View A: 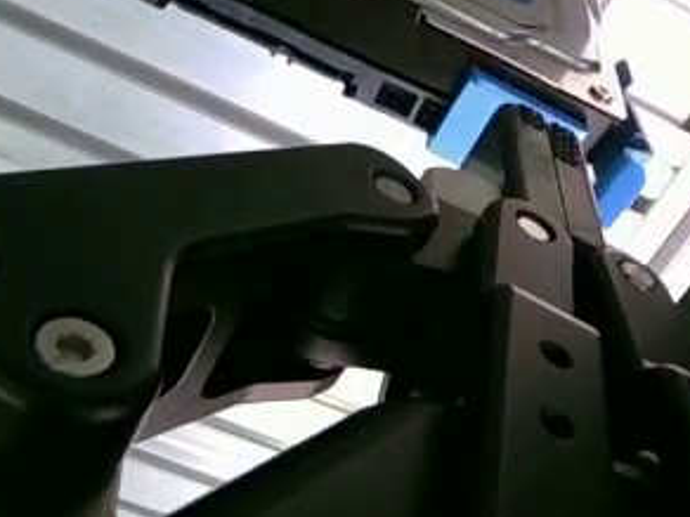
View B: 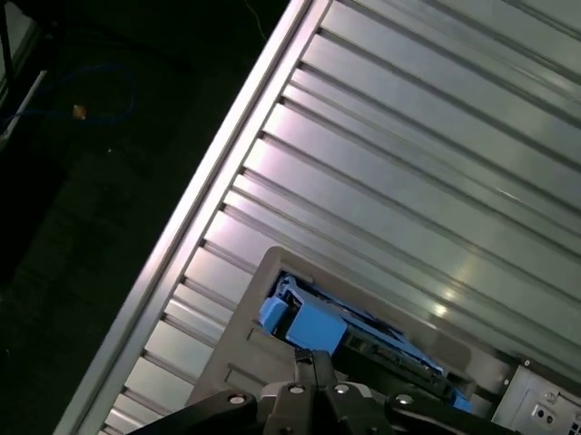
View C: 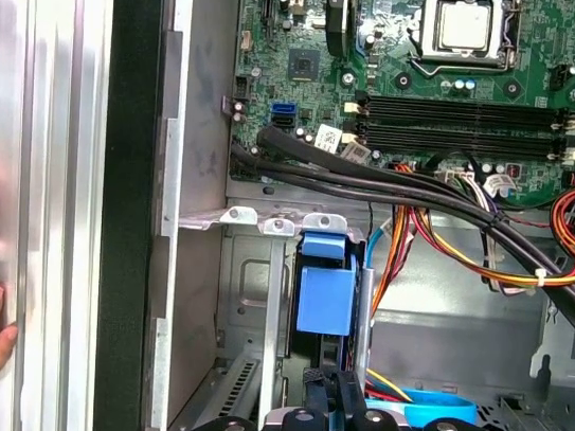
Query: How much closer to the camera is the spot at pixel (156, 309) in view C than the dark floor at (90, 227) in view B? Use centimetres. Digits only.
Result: 95.2
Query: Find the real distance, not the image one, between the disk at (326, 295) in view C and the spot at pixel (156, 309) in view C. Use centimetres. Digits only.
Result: 6.6
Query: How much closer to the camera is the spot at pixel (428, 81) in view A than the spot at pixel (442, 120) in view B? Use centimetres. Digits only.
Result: 16.9
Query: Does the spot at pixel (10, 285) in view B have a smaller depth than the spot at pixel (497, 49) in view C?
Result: no
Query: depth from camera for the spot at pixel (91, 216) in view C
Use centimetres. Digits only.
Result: 34.7
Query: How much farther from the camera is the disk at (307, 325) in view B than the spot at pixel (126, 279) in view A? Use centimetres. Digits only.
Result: 10.1
